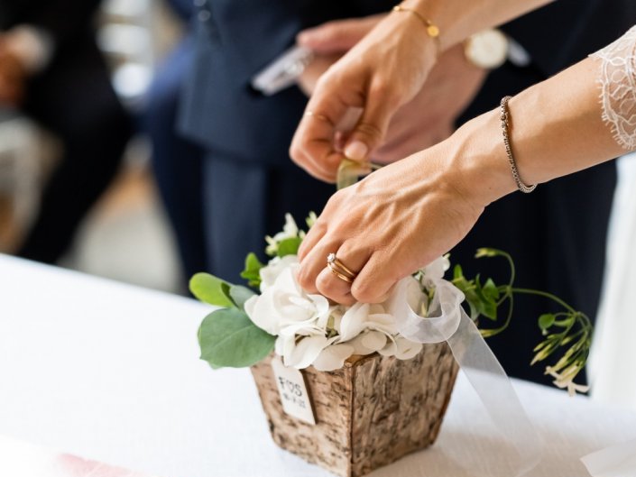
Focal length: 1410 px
the paper tag at x=293, y=391 how wide
Answer in centimeters. 1.8 cm
quick check: the rhinestone bracelet at x=508, y=147 or the gold bangle at x=424, y=21 closer to cam? the rhinestone bracelet
What's the span of the paper tag at x=293, y=391 along its longest direction (centimeters)? 4.8 cm
How long is the rhinestone bracelet at x=508, y=147, as best you can tell (centimeters)? 5.9 cm
